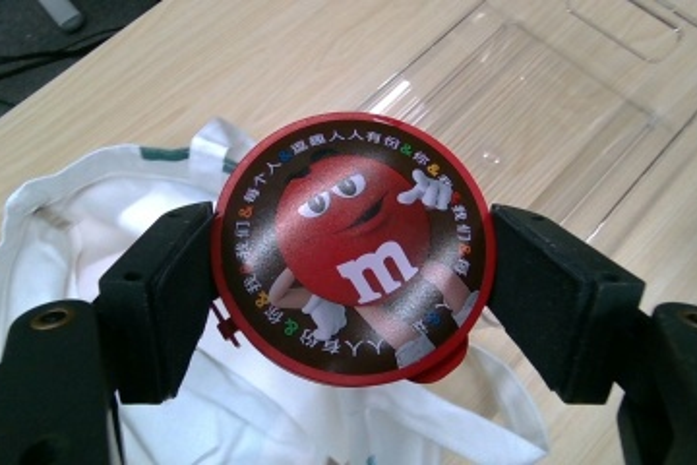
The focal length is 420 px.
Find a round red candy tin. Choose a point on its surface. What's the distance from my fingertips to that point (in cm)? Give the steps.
Where the fingertips would meet: pixel (360, 240), depth ~ 11.2 cm
Round red candy tin: pixel (353, 235), depth ~ 9.2 cm
Ahead = object depth - fingertip depth = 9.2 - 11.2 = -2.0 cm
Right of the fingertips ~ -0.3 cm
Down from the fingertips ~ -0.1 cm
Total distance = sqrt(ahead**2 + right**2 + down**2) = sqrt((-2.0)**2 + (-0.3)**2 + (-0.1)**2) = 2.0 cm
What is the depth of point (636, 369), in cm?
7.0
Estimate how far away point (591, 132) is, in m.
0.349
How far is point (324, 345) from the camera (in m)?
0.086
